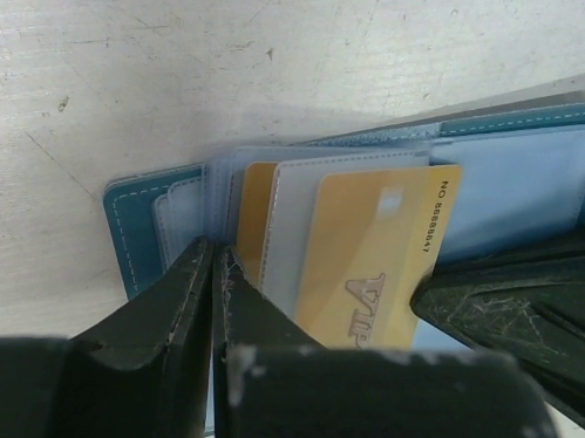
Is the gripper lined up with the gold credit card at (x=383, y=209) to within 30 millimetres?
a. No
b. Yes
a
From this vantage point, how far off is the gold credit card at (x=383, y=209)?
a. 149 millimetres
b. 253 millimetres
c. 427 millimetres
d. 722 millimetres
a
